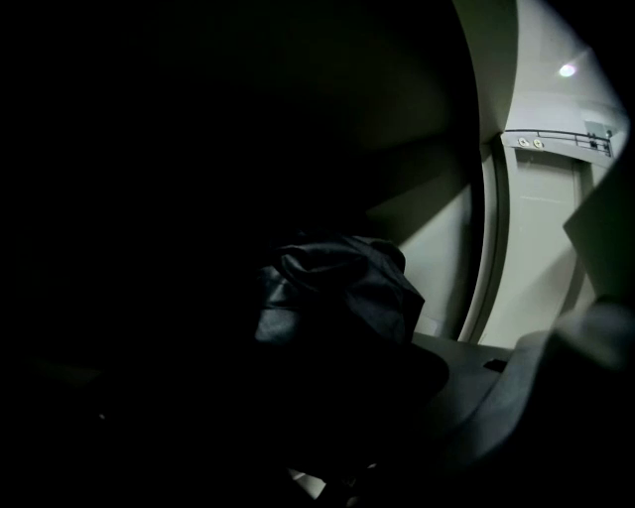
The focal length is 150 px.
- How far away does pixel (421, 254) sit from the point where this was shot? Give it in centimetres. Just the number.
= 16.5
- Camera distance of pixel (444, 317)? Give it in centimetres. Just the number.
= 13.5
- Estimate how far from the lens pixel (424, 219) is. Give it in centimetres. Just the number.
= 15.9
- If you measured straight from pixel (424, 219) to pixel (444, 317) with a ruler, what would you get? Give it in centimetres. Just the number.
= 12.0
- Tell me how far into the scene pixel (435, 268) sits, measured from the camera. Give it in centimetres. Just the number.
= 15.1
